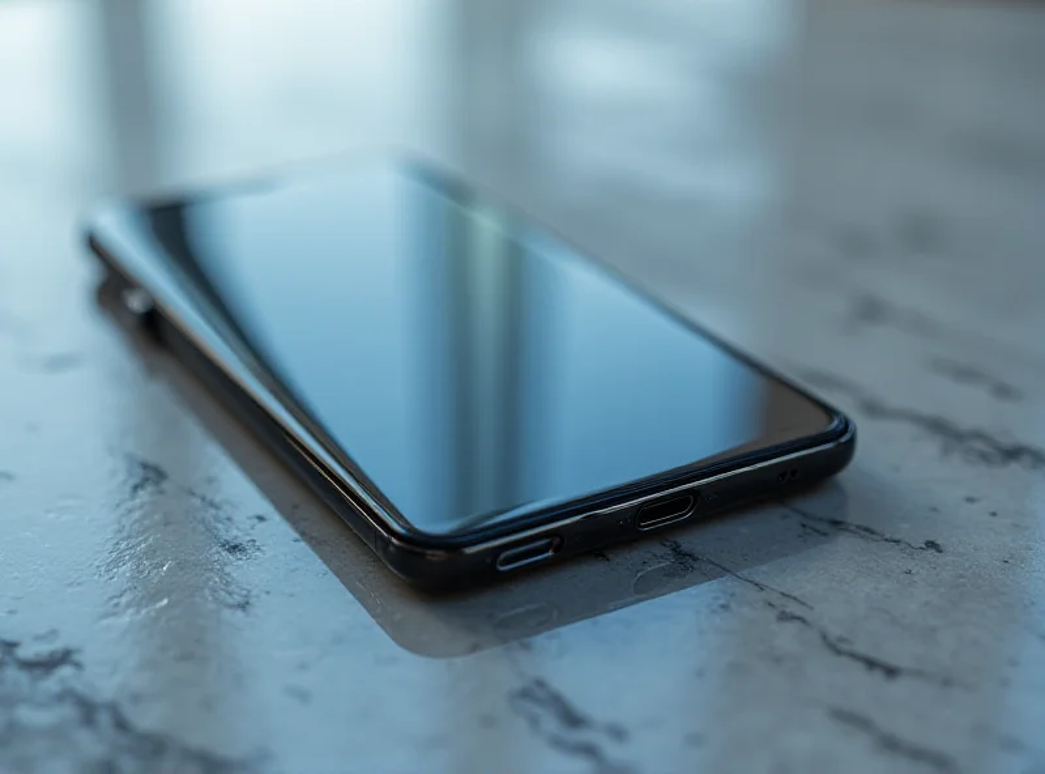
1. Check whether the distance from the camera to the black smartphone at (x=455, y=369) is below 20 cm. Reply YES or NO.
NO
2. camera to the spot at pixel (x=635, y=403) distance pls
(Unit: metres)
0.313 m
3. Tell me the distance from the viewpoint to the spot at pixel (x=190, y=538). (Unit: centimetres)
29.8 cm
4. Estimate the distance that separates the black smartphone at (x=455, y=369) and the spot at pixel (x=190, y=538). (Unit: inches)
2.0 in
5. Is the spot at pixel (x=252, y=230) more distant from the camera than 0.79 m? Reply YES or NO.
NO
